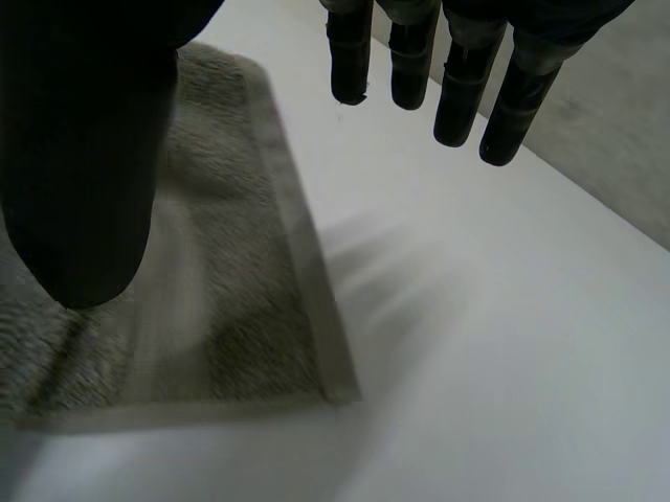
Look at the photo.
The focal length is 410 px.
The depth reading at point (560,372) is 0.256 metres.
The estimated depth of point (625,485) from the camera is 0.214 metres.
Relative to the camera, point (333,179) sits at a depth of 0.317 metres.
